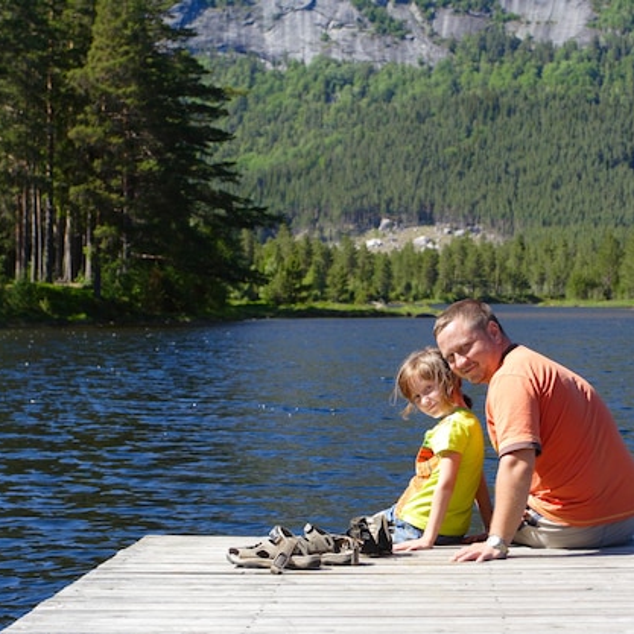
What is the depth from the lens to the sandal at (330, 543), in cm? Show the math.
Edge pixels: (302, 536), (359, 555)
Real span parallel to the image plane ≈ 41.8 cm
Span in pixels = √((359 - 302)² + (555 - 536)²) = 60 px
Focal length ≈ 1190 px
Depth = focal length · real span / span in pixels = 1190 · 41.8 / 60 = 829.0 cm
